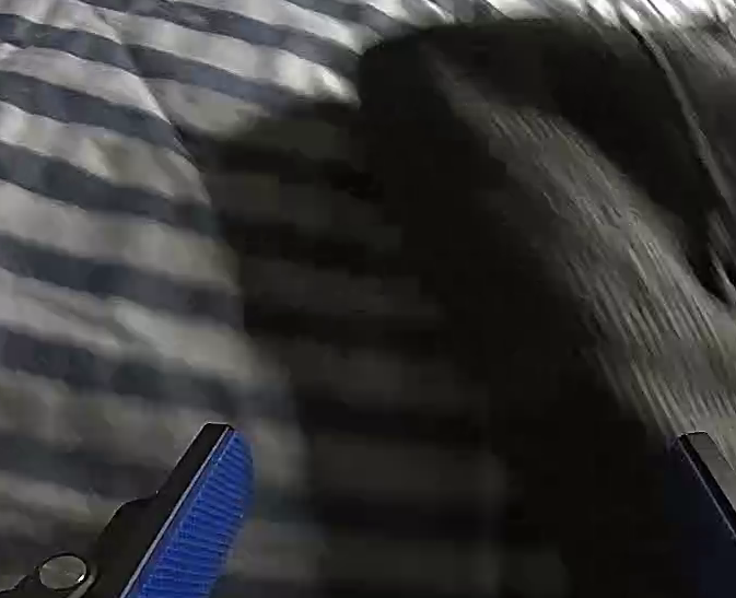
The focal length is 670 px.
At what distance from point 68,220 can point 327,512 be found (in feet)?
0.37

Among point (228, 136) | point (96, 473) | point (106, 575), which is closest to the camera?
point (106, 575)

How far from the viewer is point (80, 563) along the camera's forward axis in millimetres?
79

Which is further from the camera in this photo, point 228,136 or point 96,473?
point 228,136

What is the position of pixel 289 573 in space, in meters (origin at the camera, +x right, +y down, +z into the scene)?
(-0.022, 0.072, 0.167)

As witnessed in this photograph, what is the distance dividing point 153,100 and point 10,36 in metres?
0.07

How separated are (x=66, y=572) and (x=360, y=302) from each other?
0.14 metres

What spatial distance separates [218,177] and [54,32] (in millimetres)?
91

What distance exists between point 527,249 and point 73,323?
0.13 meters

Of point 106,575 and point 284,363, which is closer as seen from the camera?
point 106,575

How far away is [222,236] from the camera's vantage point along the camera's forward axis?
0.20 meters

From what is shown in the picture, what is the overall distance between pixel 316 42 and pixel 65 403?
0.16 m

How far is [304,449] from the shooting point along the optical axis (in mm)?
181

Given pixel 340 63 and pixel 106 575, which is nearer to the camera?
pixel 106 575

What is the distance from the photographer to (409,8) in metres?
0.27

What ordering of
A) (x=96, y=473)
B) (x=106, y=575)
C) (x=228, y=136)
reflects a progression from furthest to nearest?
(x=228, y=136) → (x=96, y=473) → (x=106, y=575)

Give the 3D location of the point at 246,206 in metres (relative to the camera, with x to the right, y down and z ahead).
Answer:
(-0.038, -0.028, 0.206)

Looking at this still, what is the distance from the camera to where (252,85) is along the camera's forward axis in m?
0.23

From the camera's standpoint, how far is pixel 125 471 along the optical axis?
16.4 centimetres

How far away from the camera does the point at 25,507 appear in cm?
15.1

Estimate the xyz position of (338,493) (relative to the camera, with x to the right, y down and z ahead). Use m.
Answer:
(-0.009, 0.053, 0.179)

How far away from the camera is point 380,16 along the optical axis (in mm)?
264

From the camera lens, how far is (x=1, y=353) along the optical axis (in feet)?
0.54
